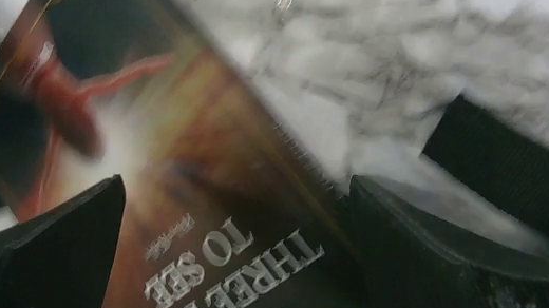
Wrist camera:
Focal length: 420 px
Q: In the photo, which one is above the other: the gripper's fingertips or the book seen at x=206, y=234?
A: the gripper's fingertips
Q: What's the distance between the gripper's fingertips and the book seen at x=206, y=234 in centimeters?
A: 3.6 centimetres
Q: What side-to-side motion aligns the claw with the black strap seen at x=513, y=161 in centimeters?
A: right by 8.7 centimetres
